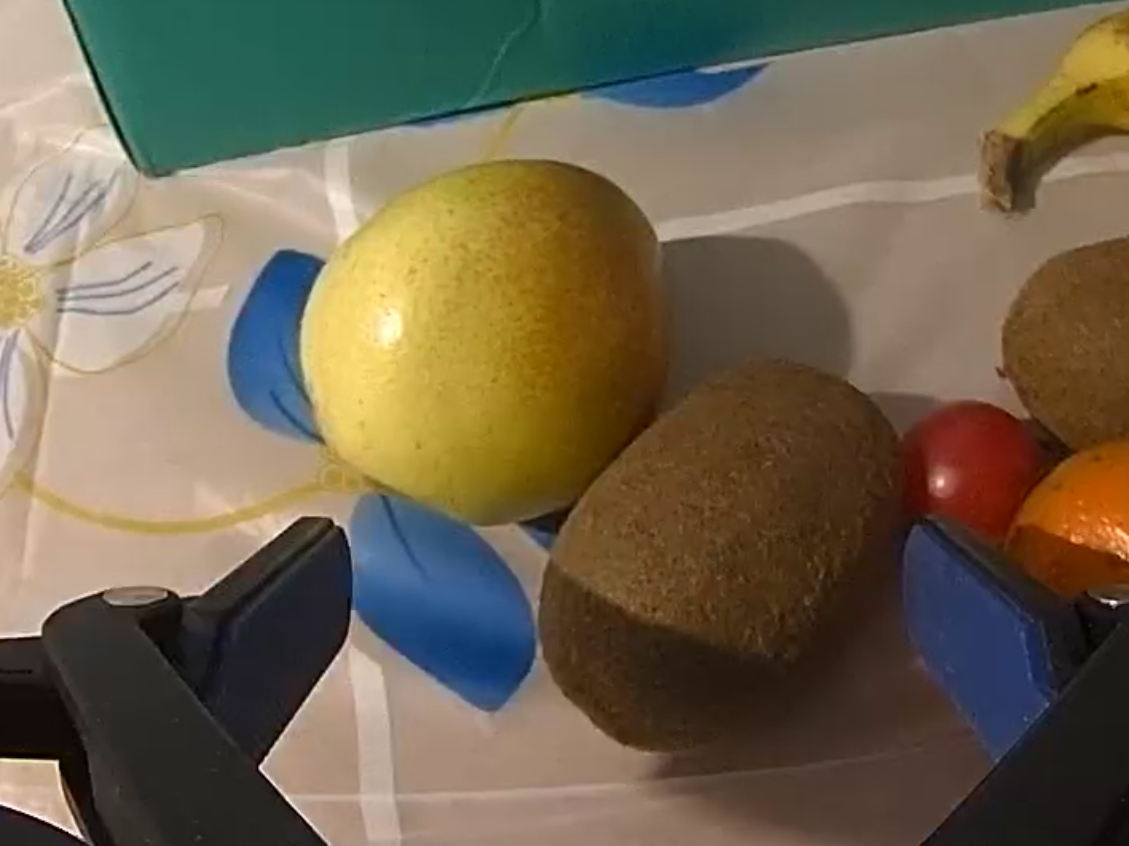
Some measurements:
If a waterline drawn on the image rose steadily from its bottom edge, which of the yellow pear or the cherry tomato at (971,464) would it reach first? Return JSON.
Answer: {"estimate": "the cherry tomato"}
Which of the yellow pear or the cherry tomato at (971,464) leaves more empty space between itself and the top of the image? Return JSON.
Answer: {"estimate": "the cherry tomato"}
Suppose someone rolled the yellow pear directly at the cherry tomato at (971,464). Would it head toward the right or left of the photo? Return JSON.
Answer: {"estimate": "right"}
Sorting the image centre and the cherry tomato at (971,464) by x descending, which comes first, the centre or the object? Return JSON.
Answer: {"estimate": "the object"}
